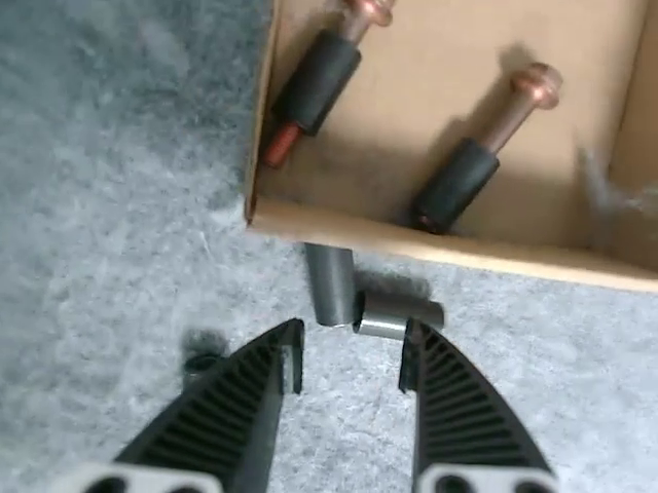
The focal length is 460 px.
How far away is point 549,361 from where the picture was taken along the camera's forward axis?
0.214 meters

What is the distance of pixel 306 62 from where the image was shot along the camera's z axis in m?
0.163

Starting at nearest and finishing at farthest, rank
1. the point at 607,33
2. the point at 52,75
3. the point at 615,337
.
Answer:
the point at 52,75 → the point at 607,33 → the point at 615,337

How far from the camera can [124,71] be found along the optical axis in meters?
0.169

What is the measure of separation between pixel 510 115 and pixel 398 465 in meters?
0.157

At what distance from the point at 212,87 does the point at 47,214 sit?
0.076 metres

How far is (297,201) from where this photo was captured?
0.182 meters

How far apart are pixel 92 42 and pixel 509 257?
0.163m

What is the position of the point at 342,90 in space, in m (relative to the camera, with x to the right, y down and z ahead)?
(0.001, -0.061, 0.180)

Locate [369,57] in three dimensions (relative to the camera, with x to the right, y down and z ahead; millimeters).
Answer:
(11, -74, 180)

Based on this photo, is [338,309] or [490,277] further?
[490,277]

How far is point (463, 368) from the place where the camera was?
0.103 metres

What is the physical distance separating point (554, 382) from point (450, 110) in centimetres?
13.3

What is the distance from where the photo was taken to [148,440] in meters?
0.081

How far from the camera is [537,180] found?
0.197 metres

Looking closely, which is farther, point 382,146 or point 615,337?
point 615,337

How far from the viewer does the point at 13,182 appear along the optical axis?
0.546 feet
